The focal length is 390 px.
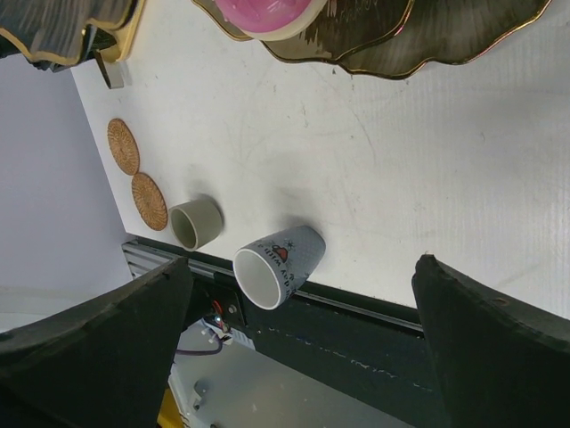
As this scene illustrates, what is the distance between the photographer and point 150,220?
2.311 feet

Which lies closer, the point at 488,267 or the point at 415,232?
the point at 488,267

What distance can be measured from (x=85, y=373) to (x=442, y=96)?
0.292 m

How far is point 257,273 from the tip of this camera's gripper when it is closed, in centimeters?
25.3

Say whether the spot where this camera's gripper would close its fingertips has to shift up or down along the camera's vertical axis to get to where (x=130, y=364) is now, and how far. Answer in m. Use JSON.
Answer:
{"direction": "down", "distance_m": 0.019}

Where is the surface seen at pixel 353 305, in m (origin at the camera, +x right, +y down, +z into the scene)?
(0.080, 0.107, 0.444)

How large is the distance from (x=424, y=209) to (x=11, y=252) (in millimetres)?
753

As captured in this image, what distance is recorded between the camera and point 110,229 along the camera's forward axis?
2.796 ft

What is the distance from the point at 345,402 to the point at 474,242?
31.4 cm

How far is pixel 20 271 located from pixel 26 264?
0.051ft

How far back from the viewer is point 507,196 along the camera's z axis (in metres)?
0.281

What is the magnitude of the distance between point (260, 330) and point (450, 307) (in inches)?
20.07

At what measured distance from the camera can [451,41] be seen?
0.790 ft

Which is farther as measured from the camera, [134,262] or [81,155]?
[134,262]

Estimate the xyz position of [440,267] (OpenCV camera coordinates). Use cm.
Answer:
(5.0, 1.7, 12.1)

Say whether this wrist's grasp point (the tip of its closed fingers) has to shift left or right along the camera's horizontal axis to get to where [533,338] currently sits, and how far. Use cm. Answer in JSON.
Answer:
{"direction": "right", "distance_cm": 4.1}

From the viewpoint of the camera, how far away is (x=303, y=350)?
534 mm

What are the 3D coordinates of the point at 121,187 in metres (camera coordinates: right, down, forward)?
(-0.311, -0.050, 0.750)

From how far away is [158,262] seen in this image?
76.9 centimetres

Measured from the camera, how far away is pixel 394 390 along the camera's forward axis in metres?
0.437

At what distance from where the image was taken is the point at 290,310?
1.711 feet

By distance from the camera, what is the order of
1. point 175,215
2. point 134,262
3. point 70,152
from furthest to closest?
point 134,262
point 70,152
point 175,215

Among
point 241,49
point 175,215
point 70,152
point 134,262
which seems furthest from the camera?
point 134,262

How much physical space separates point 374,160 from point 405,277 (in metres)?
0.119

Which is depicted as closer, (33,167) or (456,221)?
(456,221)

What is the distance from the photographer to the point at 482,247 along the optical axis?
0.308m

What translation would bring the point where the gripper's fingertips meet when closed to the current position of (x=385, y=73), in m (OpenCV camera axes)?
(0.066, -0.121, 0.126)
